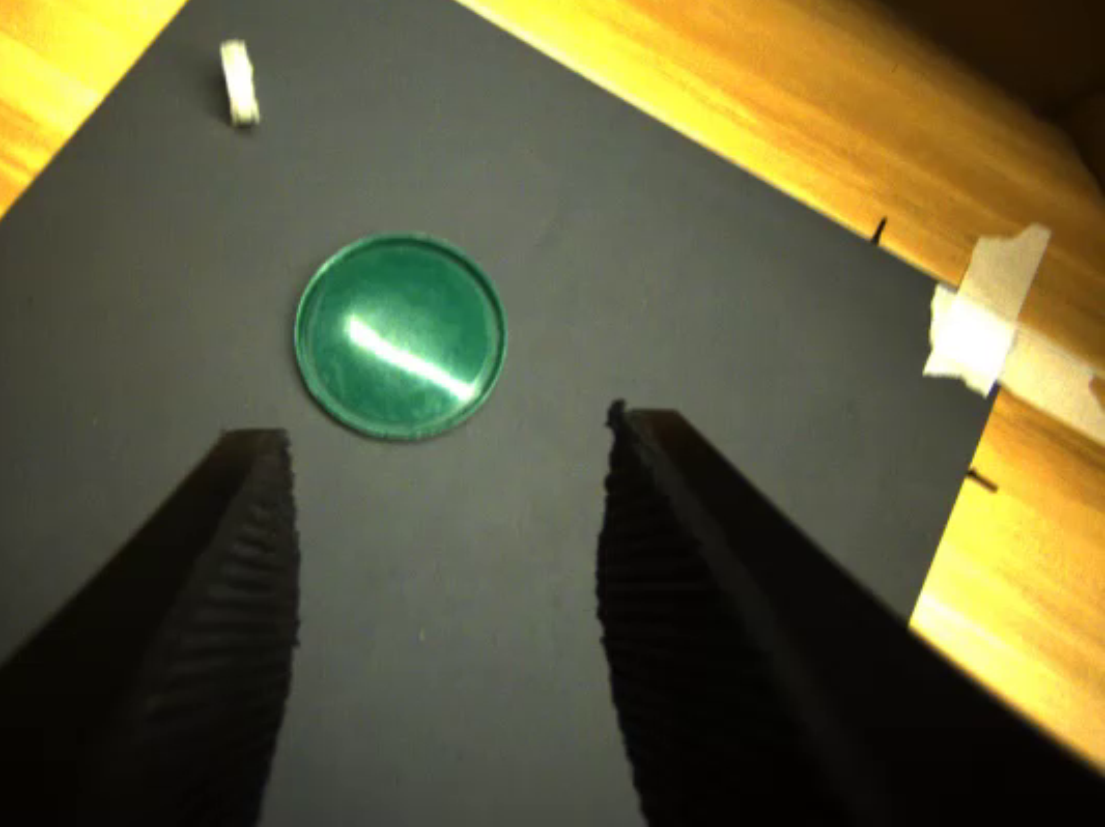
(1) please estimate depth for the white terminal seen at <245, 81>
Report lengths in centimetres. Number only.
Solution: 39.3
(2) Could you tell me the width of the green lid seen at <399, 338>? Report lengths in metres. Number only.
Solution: 0.067
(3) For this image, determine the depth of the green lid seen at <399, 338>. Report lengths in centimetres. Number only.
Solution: 39.6
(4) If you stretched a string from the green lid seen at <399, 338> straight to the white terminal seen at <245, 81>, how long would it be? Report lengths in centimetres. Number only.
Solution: 9.3
